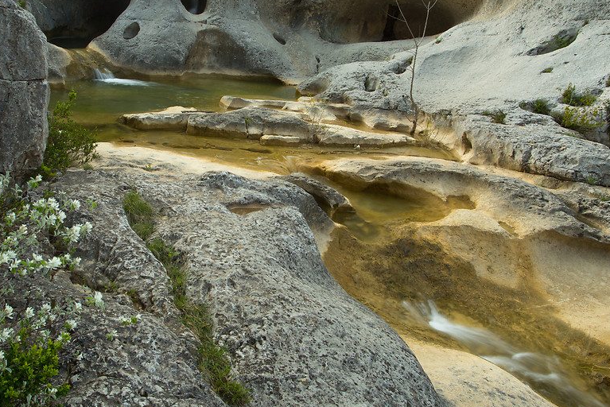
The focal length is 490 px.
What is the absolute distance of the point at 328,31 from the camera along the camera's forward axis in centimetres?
2140

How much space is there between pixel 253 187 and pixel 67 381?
3.80 m

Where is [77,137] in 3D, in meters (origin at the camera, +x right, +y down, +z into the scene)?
(-2.91, -0.84, 5.94)

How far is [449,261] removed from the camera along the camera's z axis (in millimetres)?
6915

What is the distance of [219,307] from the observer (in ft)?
12.5

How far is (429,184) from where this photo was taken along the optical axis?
8.51 metres

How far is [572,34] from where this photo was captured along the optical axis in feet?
44.4

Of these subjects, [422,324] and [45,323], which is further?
[422,324]

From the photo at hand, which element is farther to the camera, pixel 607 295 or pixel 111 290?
pixel 607 295

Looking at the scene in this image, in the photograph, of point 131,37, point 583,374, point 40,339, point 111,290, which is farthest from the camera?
point 131,37

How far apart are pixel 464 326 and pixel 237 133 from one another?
646cm

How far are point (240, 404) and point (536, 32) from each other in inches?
558

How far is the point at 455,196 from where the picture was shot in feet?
27.4

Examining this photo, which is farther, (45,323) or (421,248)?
(421,248)

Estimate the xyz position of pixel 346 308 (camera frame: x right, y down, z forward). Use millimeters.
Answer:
(348, 924, 4534)

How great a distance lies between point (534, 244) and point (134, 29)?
686 inches

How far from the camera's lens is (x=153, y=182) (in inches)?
223

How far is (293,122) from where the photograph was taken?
11.1m

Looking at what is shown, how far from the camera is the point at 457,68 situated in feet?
47.0

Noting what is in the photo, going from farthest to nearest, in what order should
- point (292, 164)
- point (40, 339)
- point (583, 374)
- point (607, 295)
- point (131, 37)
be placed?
point (131, 37) > point (292, 164) > point (607, 295) > point (583, 374) > point (40, 339)

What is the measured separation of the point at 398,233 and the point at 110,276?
15.2 ft

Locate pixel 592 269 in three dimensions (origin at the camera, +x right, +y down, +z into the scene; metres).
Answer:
(3.74, 0.83, 7.01)

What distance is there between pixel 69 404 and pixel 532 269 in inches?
239
